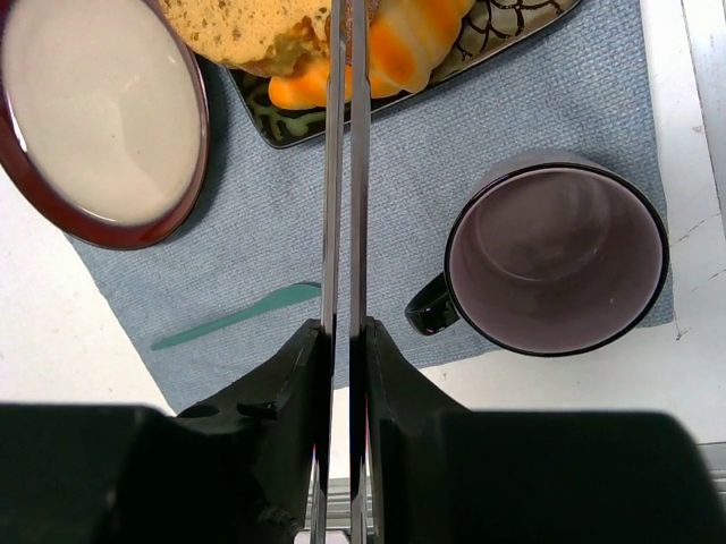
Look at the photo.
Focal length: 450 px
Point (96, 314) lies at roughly 40.8 cm from the camera.
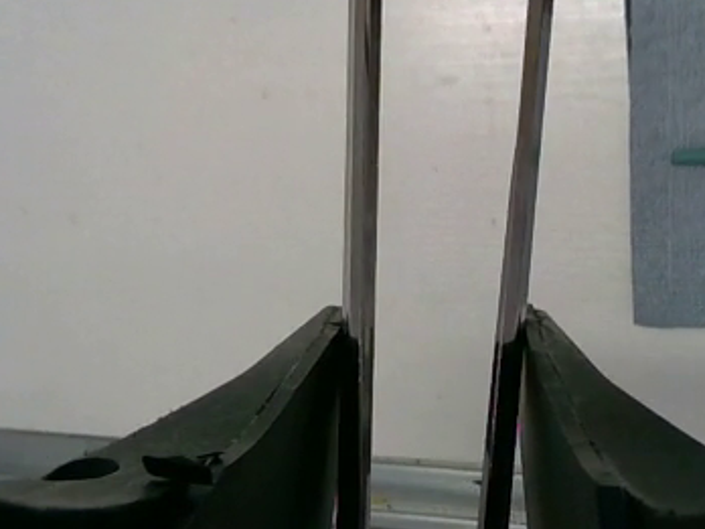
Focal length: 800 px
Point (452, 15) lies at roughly 40.5 cm from the camera.
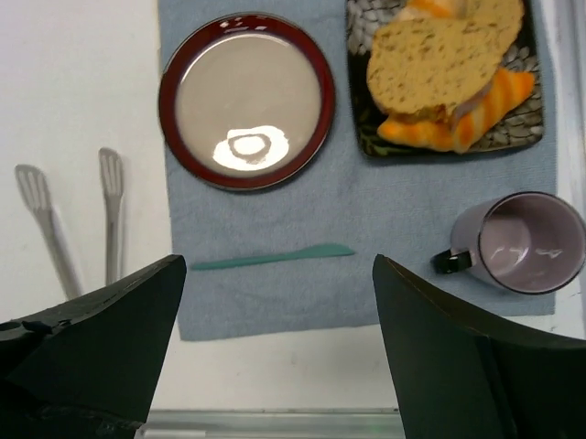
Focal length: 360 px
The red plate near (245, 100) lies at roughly 41.2 cm from the camera.
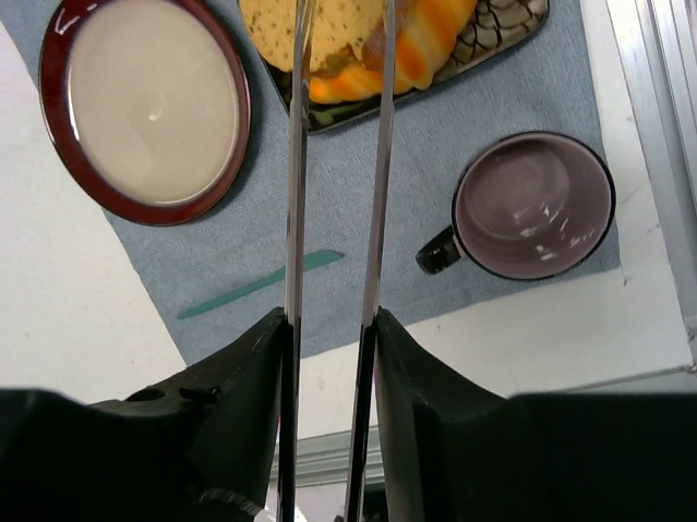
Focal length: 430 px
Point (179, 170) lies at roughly 38.0 cm from the camera.
